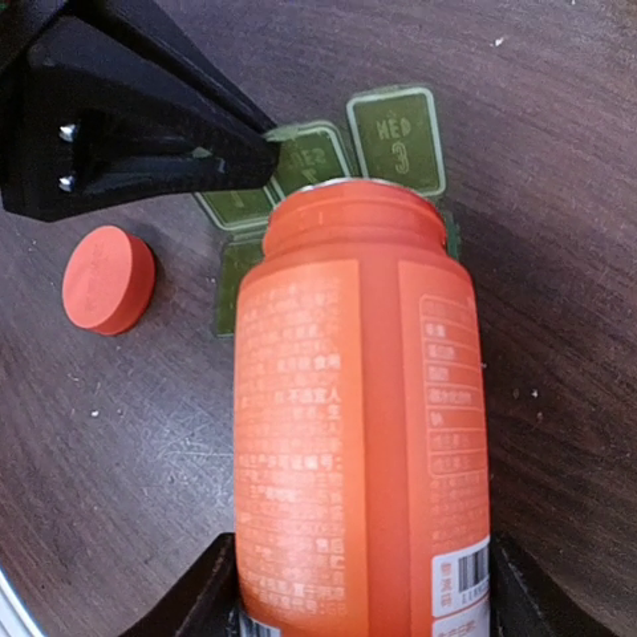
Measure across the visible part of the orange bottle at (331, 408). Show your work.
Physical size: about 4.6 cm
Opposite edges: (235, 408), (483, 408)
Size in the image = 483 - 235 = 248 px
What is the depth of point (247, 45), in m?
0.223
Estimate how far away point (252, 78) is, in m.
0.214
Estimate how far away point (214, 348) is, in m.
0.184
